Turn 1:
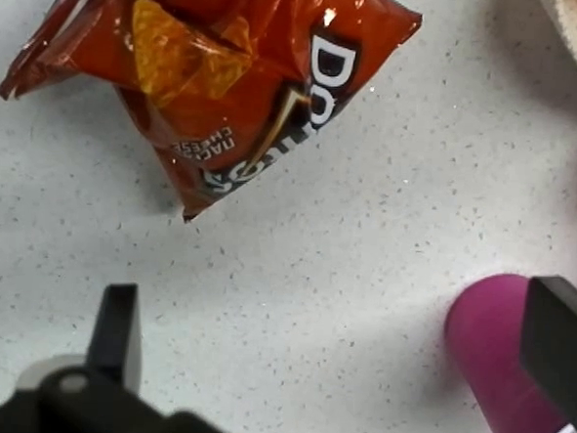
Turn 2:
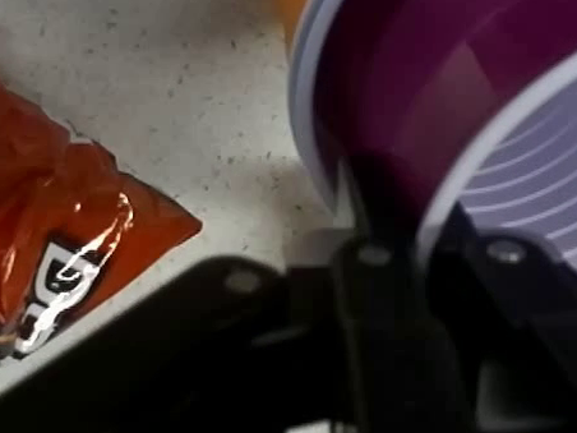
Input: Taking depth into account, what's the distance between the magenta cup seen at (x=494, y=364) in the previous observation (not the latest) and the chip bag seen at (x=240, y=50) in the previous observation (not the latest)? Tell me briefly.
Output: About 0.194 m apart.
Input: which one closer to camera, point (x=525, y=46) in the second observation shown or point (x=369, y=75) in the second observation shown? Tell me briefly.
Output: Point (x=525, y=46) in the second observation shown is nearer.
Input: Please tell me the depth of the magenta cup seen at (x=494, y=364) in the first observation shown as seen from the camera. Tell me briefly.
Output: 0.341 m from the camera.
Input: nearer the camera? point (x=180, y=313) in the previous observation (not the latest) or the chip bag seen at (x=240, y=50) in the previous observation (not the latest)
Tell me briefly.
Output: Closer: the chip bag seen at (x=240, y=50) in the previous observation (not the latest)
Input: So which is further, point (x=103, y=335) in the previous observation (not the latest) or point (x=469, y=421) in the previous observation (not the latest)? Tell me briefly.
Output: The more distant is point (x=469, y=421) in the previous observation (not the latest).
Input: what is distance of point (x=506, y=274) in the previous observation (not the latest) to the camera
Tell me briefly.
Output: Roughly 0.393 m.
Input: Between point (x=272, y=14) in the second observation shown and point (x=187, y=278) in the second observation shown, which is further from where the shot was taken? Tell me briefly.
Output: Point (x=272, y=14) in the second observation shown is further away.
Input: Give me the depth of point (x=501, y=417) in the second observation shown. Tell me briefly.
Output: Maybe 0.117 m.
